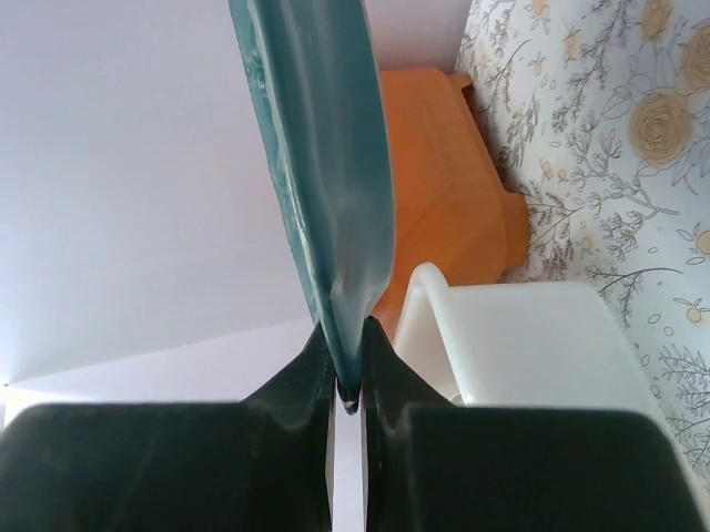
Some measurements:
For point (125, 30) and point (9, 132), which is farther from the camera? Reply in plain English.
Point (9, 132), by depth.

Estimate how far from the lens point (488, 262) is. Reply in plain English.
It's 15.1 in away.

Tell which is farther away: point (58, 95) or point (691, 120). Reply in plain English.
I'd go with point (58, 95).

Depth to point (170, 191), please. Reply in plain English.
I'd estimate 22.0 in.

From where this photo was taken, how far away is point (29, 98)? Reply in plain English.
Depth: 15.4 in.

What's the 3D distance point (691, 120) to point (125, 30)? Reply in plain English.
They're about 16.0 in apart.

